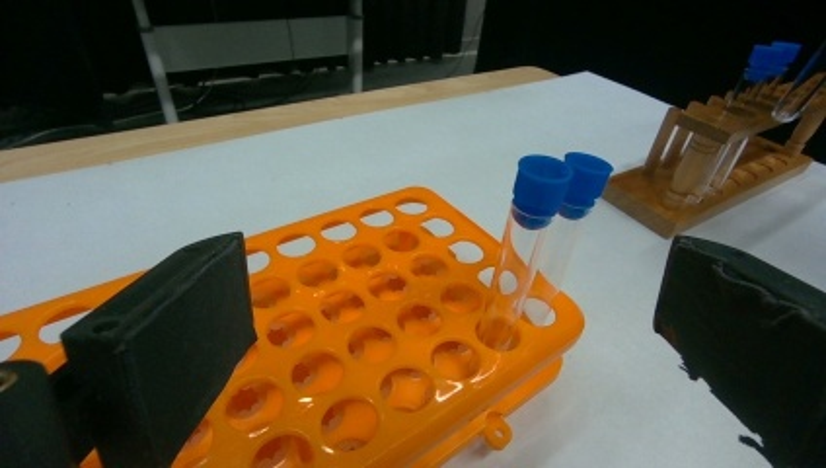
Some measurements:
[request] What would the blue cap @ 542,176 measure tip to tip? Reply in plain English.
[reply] The maximum extent of the blue cap @ 542,176 is roughly 2.3 cm.
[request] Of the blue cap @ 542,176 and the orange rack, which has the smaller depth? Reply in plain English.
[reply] From the camera's viewpoint, the closer of the blue cap @ 542,176 and the orange rack is the blue cap.
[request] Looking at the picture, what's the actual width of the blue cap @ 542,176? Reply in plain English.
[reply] The blue cap @ 542,176 is approximately 1.4 cm in width.
